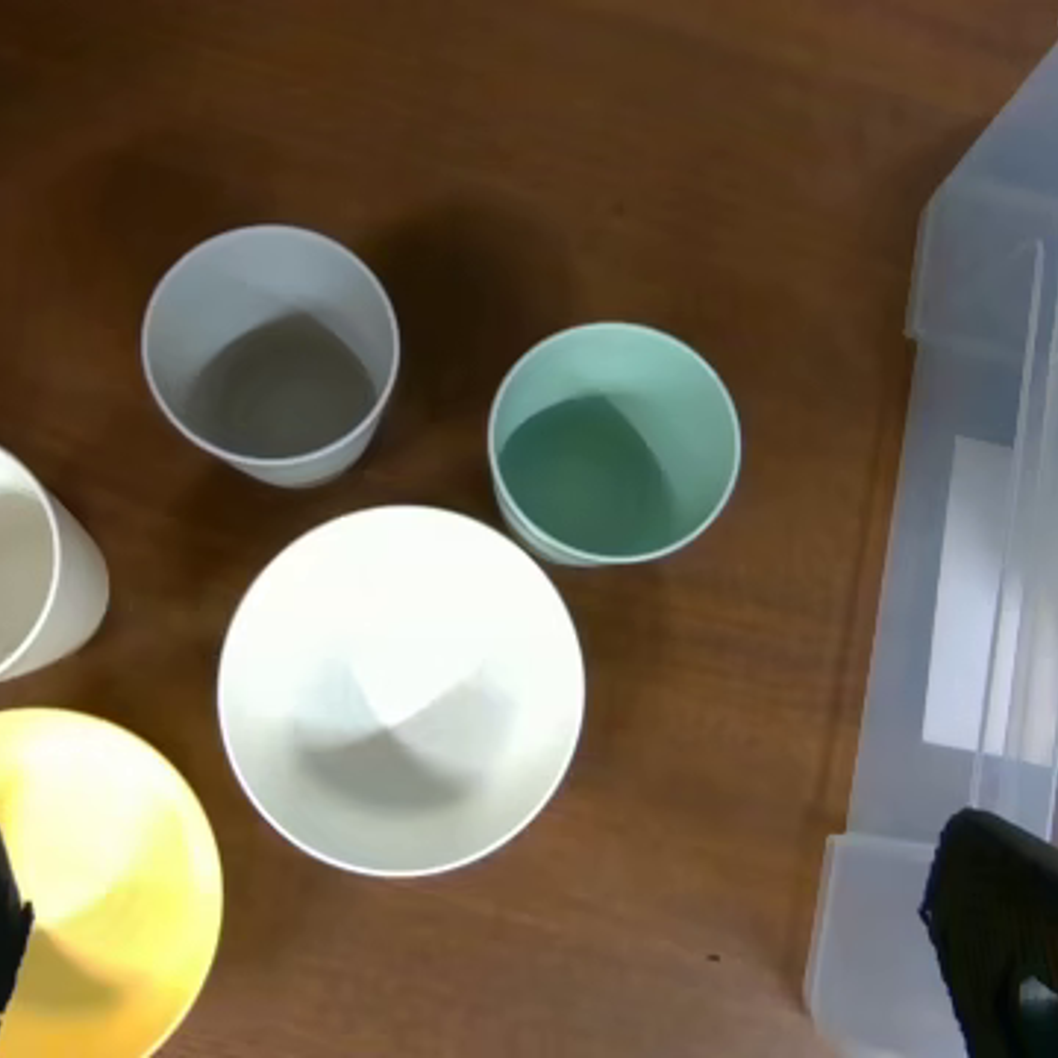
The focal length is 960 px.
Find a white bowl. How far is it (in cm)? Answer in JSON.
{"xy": [401, 683], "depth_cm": 35.8}
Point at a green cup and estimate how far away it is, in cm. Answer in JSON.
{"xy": [615, 442], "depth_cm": 37.4}
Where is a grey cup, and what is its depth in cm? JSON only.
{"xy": [271, 354], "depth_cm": 36.6}
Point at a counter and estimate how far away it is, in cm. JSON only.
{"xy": [777, 692], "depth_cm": 37.0}
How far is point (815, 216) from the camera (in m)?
0.41
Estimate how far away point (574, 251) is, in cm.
39.6
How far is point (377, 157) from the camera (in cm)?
39.7
